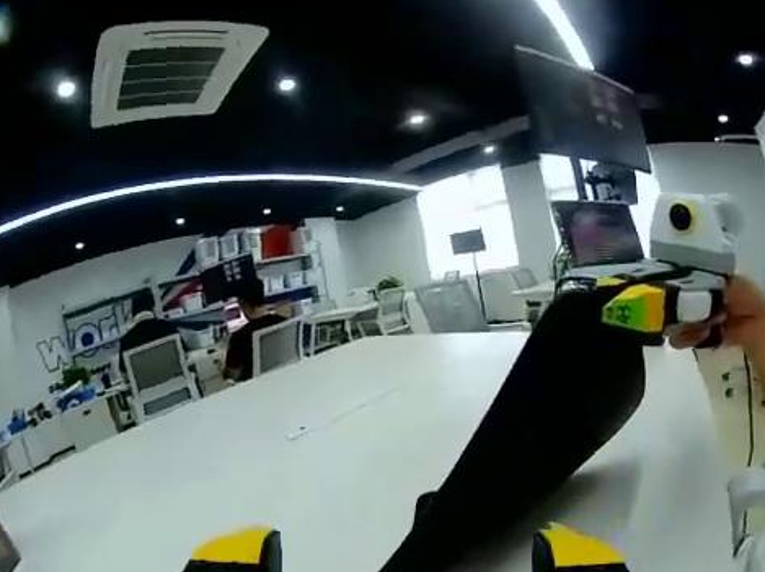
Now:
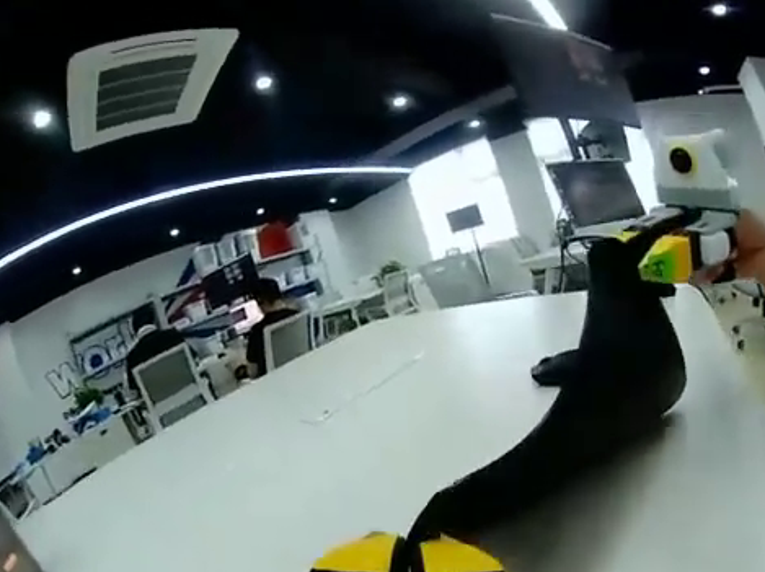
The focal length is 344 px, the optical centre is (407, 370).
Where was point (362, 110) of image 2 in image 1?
[380, 124]
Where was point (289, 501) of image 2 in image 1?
[259, 512]
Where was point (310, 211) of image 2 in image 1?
[316, 217]
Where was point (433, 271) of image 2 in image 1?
[429, 291]
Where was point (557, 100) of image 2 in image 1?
[570, 138]
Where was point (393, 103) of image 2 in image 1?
[411, 121]
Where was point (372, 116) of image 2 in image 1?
[388, 131]
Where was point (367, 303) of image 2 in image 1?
[361, 316]
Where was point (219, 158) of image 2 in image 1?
[233, 154]
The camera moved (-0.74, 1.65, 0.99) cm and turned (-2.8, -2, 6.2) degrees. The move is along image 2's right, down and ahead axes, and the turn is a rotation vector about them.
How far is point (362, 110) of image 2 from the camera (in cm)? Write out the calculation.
Same point in image 1: (380, 124)
Lens distortion: too large to triangulate
Depth ≈ 302.5 cm
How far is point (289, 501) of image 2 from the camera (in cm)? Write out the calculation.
Same point in image 1: (259, 512)
Lens distortion: too large to triangulate
Depth ≈ 33.3 cm
